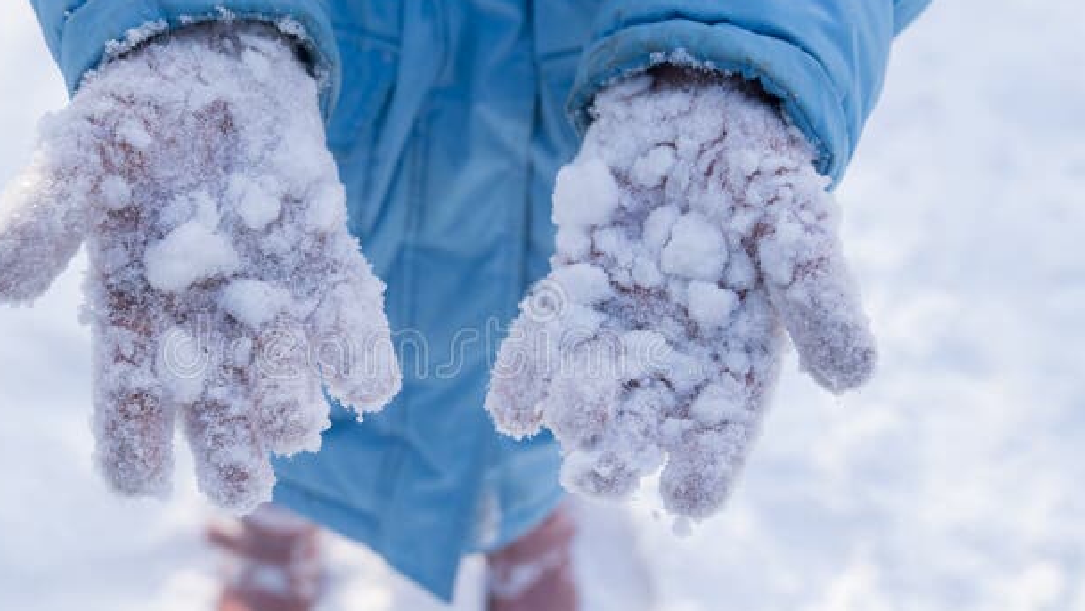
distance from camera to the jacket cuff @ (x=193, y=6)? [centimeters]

It's 60.0 centimeters away.

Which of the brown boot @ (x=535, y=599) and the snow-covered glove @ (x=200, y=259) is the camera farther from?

the brown boot

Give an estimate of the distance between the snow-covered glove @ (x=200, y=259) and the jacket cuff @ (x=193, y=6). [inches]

~4.3 inches

